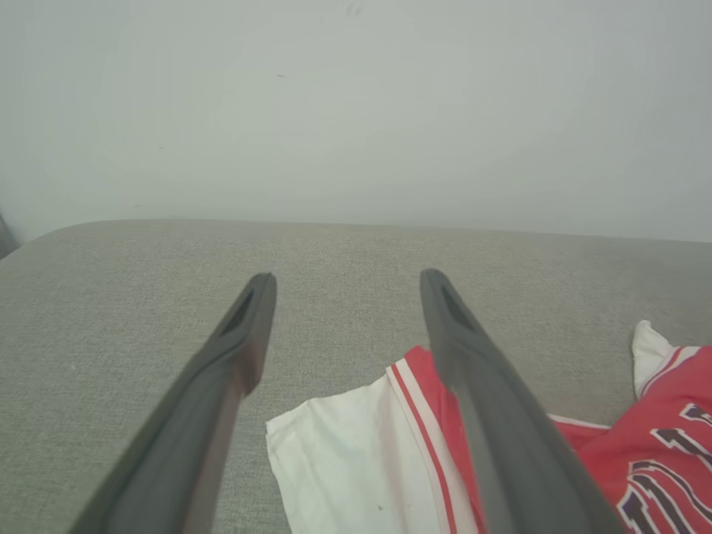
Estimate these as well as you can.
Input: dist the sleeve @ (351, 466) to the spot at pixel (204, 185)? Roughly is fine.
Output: Around 57 centimetres.
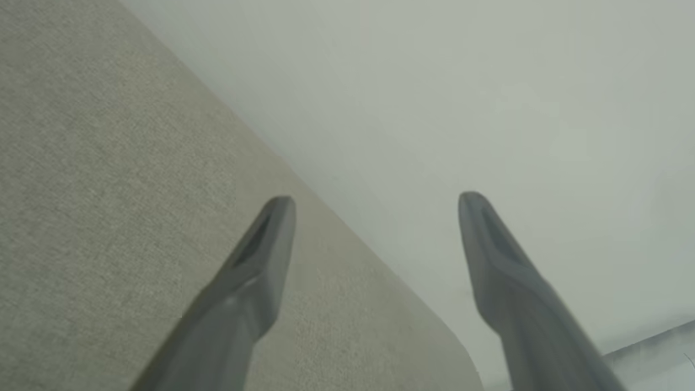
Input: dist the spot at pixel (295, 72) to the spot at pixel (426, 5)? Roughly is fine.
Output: Around 20 centimetres.
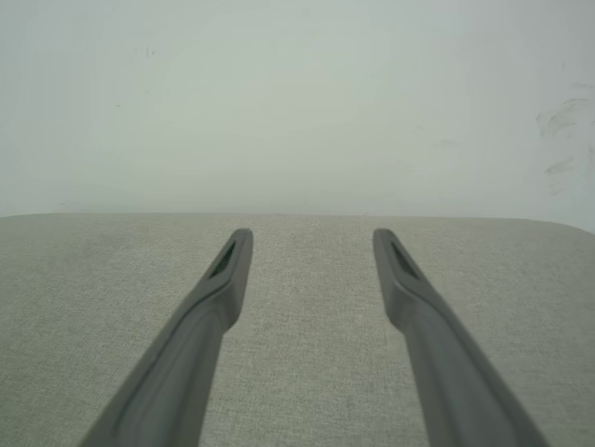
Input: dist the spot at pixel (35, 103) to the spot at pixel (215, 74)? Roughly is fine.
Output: Around 44 centimetres.
